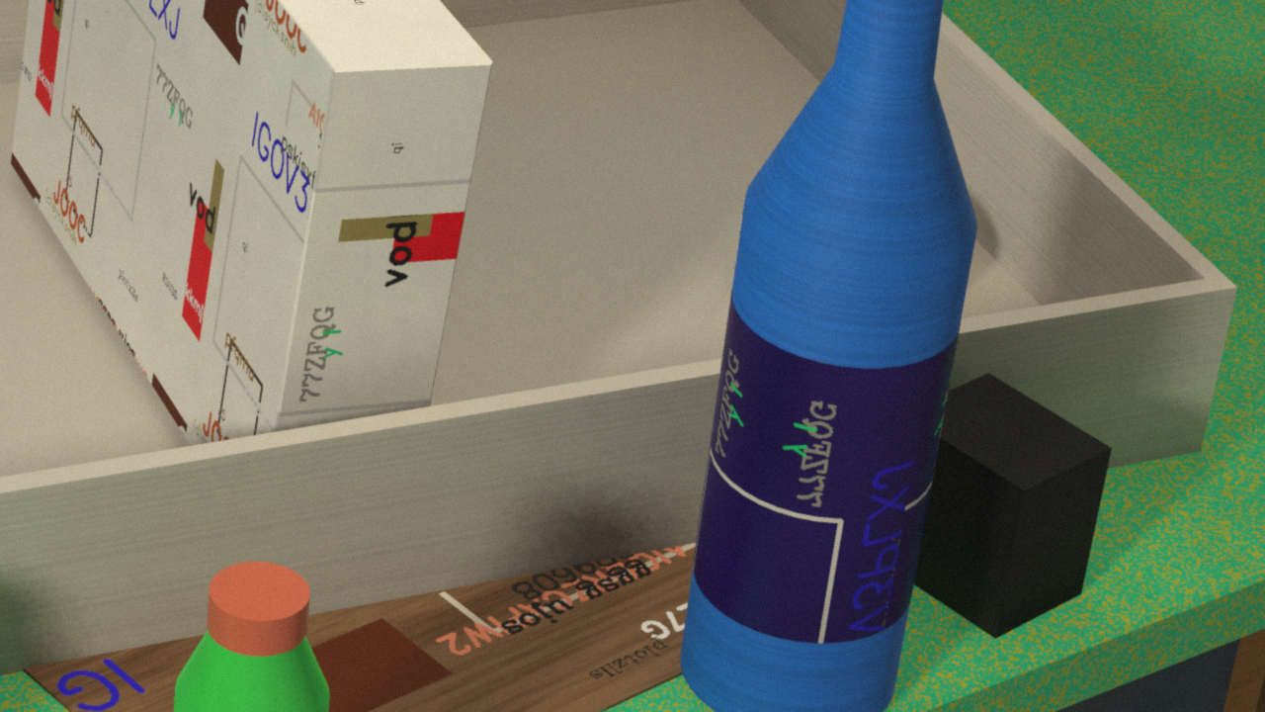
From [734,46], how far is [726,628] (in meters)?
0.495

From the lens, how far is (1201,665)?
2.701m

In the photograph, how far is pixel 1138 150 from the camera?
1.704 metres

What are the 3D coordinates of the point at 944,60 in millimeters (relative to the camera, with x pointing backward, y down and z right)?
(-1617, -124, 131)

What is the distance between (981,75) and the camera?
5.218ft

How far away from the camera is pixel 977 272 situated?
5.222 feet

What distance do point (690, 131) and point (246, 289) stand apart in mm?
363

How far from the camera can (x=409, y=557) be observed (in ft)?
4.428

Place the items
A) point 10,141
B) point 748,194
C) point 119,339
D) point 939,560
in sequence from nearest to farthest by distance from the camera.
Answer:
1. point 748,194
2. point 939,560
3. point 119,339
4. point 10,141

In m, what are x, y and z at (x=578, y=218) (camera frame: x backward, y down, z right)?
(-1.594, -0.057, -0.022)

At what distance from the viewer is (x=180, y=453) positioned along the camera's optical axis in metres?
1.288

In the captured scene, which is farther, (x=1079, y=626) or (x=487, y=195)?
(x=487, y=195)

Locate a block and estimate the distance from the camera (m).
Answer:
[1009, 507], 1.352 m

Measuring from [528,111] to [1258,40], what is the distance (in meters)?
0.371

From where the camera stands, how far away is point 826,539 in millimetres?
1271

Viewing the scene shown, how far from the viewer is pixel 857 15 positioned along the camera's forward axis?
3.939ft

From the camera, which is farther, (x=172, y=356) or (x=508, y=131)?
(x=508, y=131)

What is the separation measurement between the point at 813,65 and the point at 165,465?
0.527m
